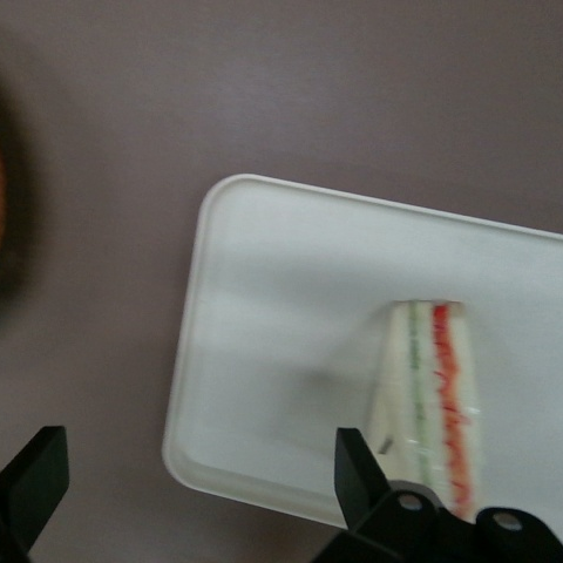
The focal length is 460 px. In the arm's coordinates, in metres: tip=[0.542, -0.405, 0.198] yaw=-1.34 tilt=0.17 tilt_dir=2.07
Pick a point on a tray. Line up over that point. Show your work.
Tray: pixel (283, 293)
Going straight down, the gripper lands at: (261, 303)
Offset right in the image ≈ 0.016 m
Offset up in the image ≈ 0.008 m
Image right, in the arm's axes = (cos(yaw), sin(yaw)) = (cos(-1.34), sin(-1.34)) = (0.229, -0.973)
Image up, in the arm's axes = (-sin(yaw), cos(yaw)) = (0.973, 0.229)
Move = offset right × image right + offset up × image up = 0.016 × (0.229, -0.973) + 0.008 × (0.973, 0.229) = (0.011, -0.014) m
Target = tip + move = (0.542, -0.405) + (0.011, -0.014) = (0.553, -0.419) m
Distance to move = √(0.011² + (-0.014)²) = 0.018 m
Lined up before the move (within 0.02 m)? 0.018 < 0.02, so yes
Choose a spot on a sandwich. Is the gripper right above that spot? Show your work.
Sandwich: pixel (431, 400)
Going straight down, the gripper lands at: (261, 303)
Offset right in the image ≈ 0.115 m
Offset up in the image ≈ -0.049 m
Image right, in the arm's axes = (cos(yaw), sin(yaw)) = (cos(-1.34), sin(-1.34)) = (0.229, -0.973)
Image up, in the arm's axes = (-sin(yaw), cos(yaw)) = (0.973, 0.229)
Move = offset right × image right + offset up × image up = 0.115 × (0.229, -0.973) + (-0.049) × (0.973, 0.229) = (-0.021, -0.123) m
Target = tip + move = (0.542, -0.405) + (-0.021, -0.123) = (0.521, -0.528) m
Distance to move = √((-0.021)² + (-0.123)²) = 0.125 m
Lined up (within 0.02 m)? 0.125 ≥ 0.02, so no
